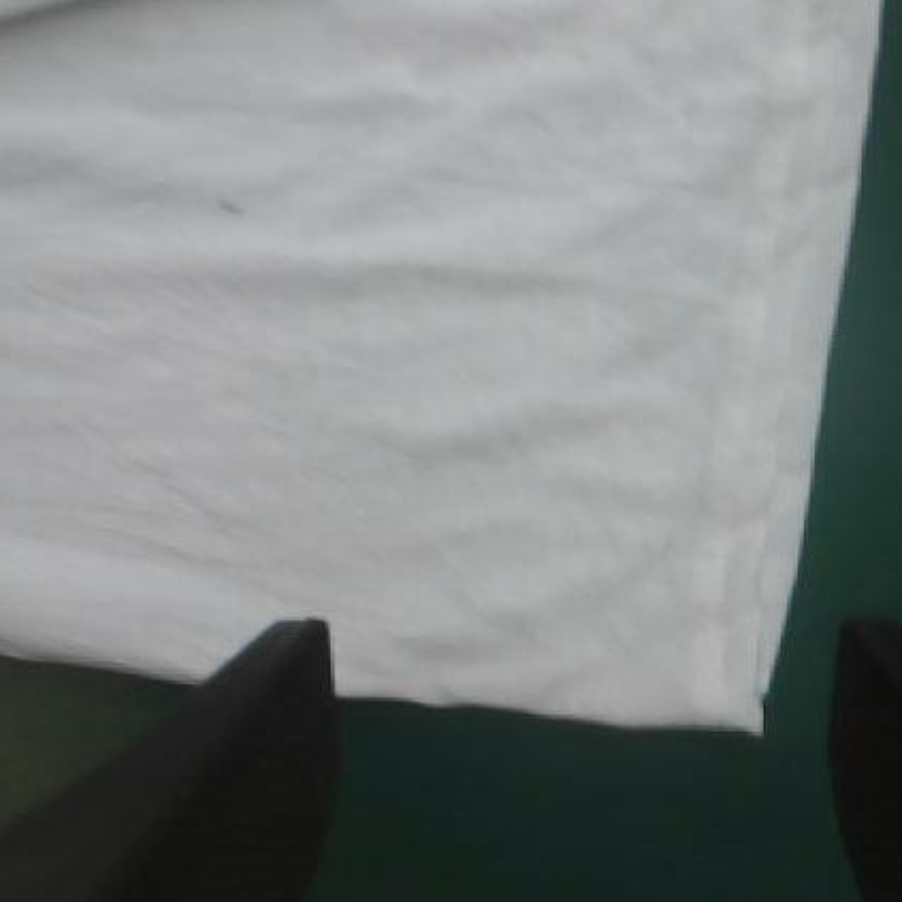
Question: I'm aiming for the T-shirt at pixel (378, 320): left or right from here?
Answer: Aligning the TCP with the T-shirt at pixel (378, 320) requires a shift to the left.

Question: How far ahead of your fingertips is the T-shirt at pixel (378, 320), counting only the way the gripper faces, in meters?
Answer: For the fingertips to be even with the T-shirt at pixel (378, 320), the arm must advance 0.177 meters.

